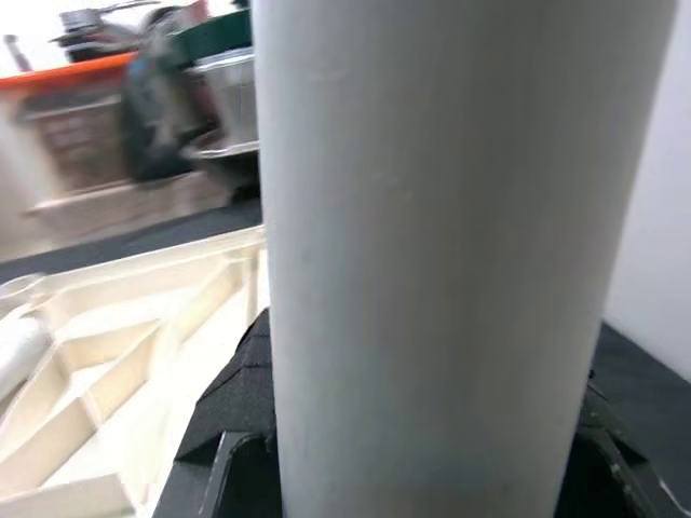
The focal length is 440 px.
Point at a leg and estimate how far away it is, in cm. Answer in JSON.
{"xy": [454, 247], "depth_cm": 4.4}
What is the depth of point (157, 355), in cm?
35.7
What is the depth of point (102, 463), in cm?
26.5
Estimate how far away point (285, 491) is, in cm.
6.1
